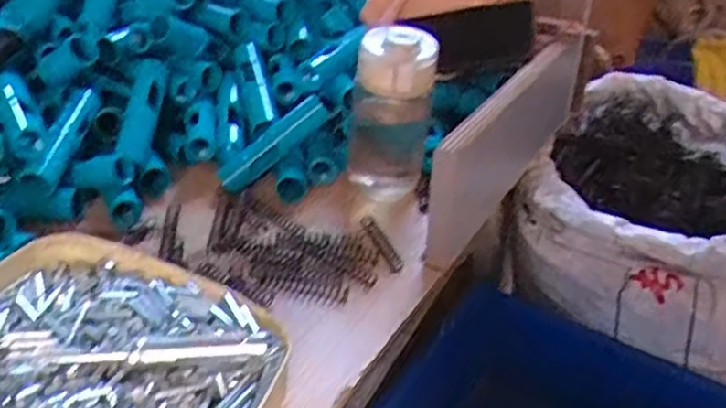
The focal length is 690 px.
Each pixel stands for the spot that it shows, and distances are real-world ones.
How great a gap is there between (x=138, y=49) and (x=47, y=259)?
0.948ft

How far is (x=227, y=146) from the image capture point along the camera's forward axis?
0.692 m

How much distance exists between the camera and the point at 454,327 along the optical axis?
823 millimetres

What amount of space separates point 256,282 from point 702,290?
0.424 m

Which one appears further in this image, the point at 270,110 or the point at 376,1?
the point at 376,1

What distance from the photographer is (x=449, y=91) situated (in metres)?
0.761

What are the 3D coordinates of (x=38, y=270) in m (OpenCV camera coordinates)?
(-0.229, 0.047, 0.490)

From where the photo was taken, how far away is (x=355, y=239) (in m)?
0.599

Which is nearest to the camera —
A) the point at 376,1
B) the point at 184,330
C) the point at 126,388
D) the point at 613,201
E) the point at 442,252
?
the point at 126,388

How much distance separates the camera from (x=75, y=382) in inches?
15.17

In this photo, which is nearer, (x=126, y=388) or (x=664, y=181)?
(x=126, y=388)

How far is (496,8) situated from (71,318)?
533 millimetres

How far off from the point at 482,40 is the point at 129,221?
0.420m

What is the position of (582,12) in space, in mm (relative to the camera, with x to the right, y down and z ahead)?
(249, -217, 783)

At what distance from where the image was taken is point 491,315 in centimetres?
77.7

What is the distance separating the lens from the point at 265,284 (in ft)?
1.773

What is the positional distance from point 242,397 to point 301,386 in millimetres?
65

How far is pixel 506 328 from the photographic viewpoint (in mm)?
780

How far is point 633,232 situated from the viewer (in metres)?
0.667

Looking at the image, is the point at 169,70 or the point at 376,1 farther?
the point at 376,1

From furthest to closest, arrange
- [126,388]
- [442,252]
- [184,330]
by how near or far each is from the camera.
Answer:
[442,252]
[184,330]
[126,388]

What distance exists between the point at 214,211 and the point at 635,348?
438 mm

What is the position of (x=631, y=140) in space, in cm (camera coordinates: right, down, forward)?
(38.9, -9.2, 100.4)
